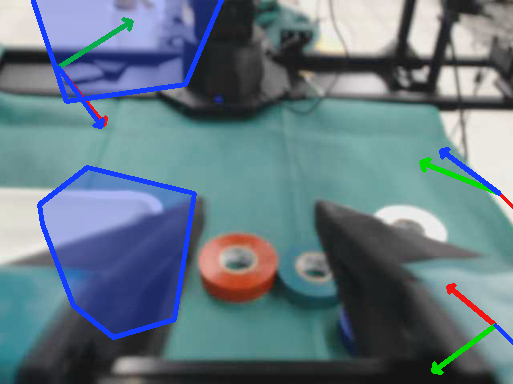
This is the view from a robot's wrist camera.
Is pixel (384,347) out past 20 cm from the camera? No
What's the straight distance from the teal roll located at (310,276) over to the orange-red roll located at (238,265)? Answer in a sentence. The distance is about 6.9 cm.
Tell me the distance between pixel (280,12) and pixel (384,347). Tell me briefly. Approximately 304.3 cm.
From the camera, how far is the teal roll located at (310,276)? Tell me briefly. 48.0 cm or so.
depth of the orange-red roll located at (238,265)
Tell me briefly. 49.1 cm from the camera.
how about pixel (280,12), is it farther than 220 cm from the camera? Yes
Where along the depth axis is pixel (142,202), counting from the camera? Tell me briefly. Looks like 50.9 cm.
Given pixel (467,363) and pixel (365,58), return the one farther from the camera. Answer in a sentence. I'd go with pixel (365,58).
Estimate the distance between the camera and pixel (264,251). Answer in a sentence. That's 48.7 cm.
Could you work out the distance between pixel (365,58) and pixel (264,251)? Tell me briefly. Roughly 59.9 cm in a straight line.
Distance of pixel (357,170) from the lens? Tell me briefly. Close to 65.1 cm.
